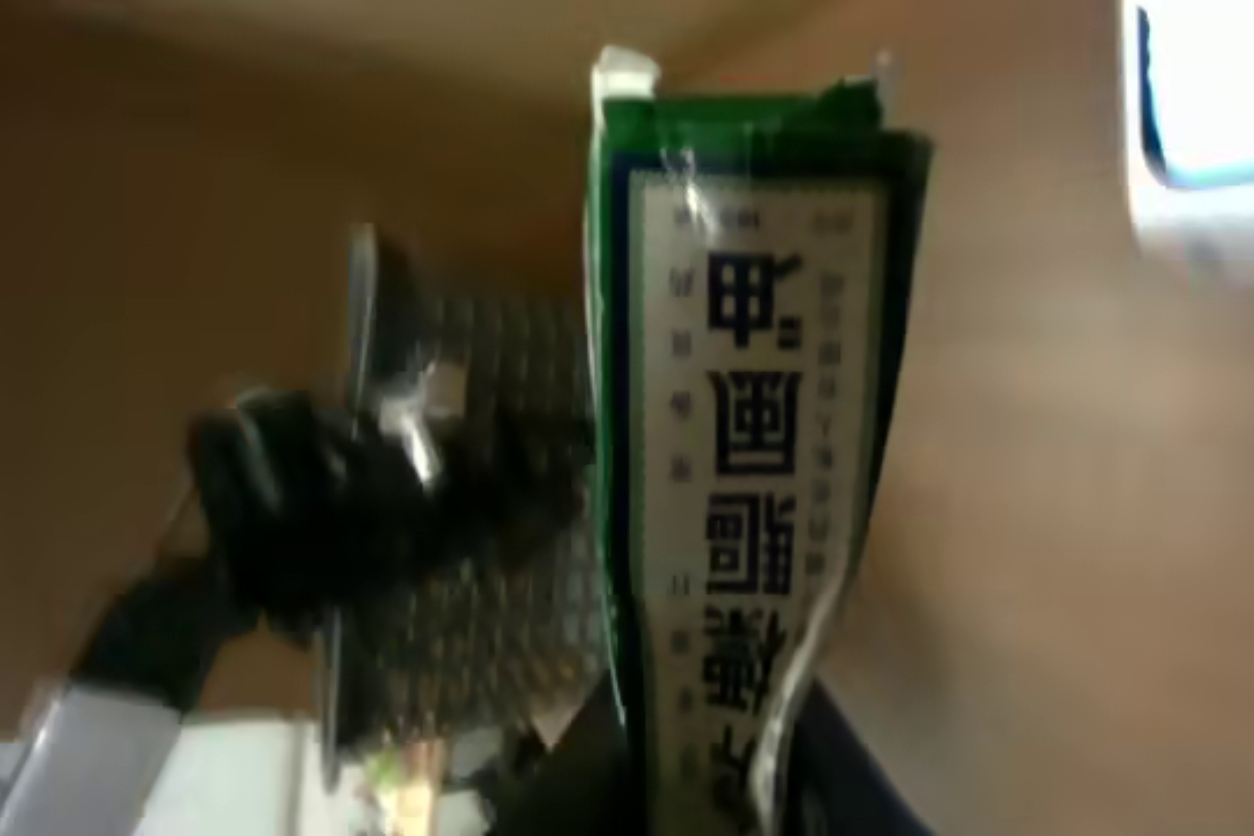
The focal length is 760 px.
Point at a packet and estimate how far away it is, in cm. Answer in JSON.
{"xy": [753, 210], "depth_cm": 5.8}
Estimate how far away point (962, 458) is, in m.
0.403
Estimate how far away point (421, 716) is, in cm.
56.9
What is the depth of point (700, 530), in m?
0.064
